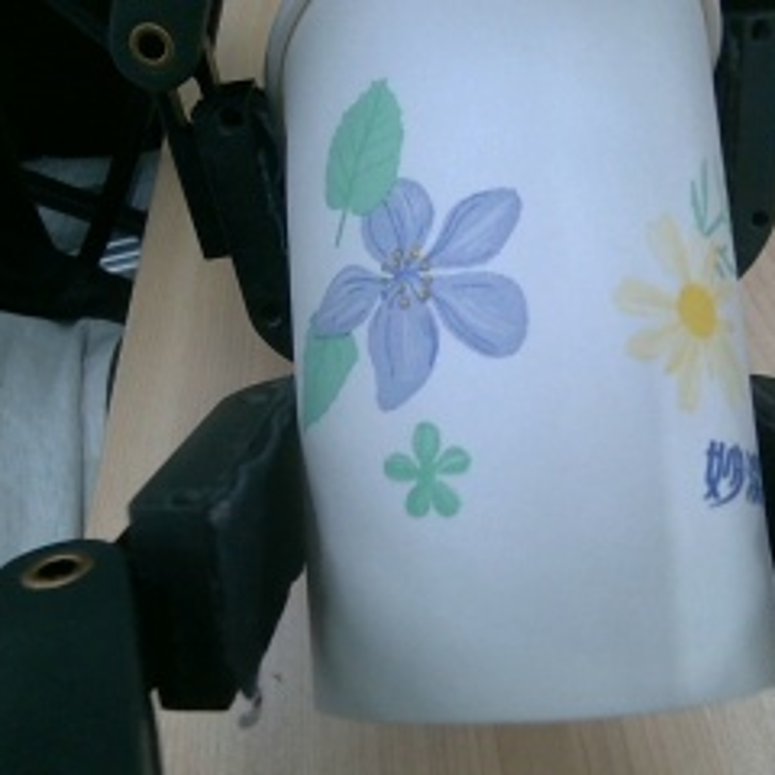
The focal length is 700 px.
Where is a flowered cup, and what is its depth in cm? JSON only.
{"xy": [544, 586], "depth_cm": 6.5}
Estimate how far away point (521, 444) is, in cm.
6.6
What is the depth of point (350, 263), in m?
0.073
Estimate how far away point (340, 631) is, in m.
0.075
